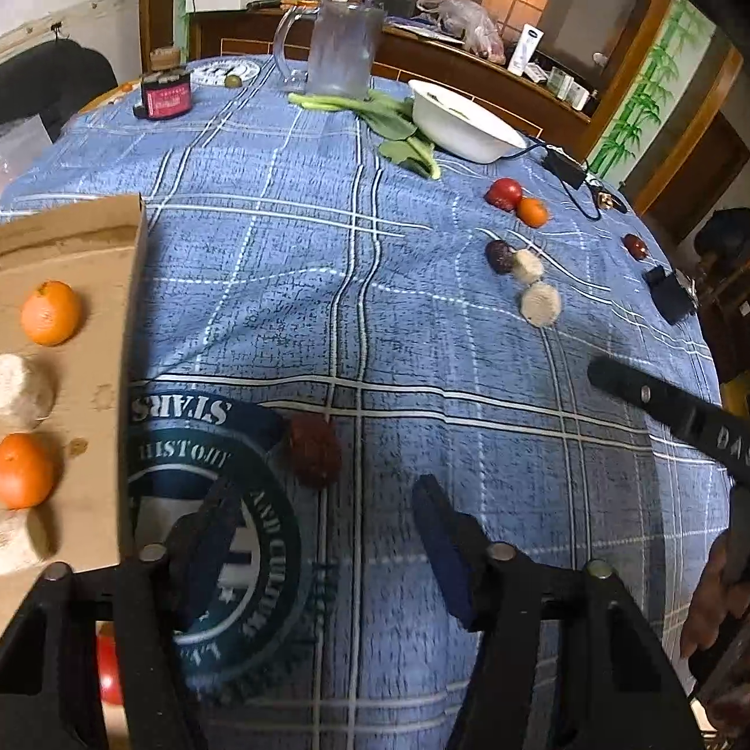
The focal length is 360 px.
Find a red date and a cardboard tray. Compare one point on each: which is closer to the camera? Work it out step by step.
Red date: pixel (314, 456), depth ~ 14.8 cm
Cardboard tray: pixel (109, 323), depth ~ 16.9 cm
Comparison: 14.8 < 16.9
Closer to the camera: red date
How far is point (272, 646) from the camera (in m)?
0.121
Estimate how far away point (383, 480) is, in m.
0.160
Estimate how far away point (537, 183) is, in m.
0.347
